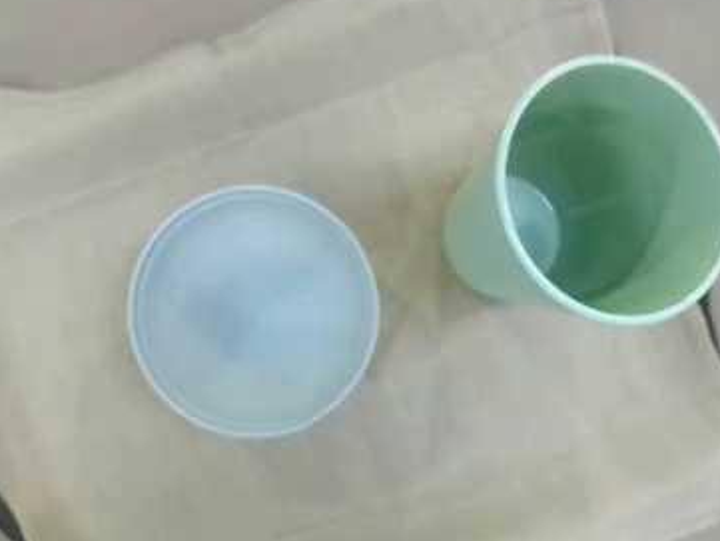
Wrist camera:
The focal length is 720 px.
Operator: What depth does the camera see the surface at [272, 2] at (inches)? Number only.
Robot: 15.1
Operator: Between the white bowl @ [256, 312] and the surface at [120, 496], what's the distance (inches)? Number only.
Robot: 4.8
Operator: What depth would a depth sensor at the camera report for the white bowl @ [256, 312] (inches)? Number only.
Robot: 13.7
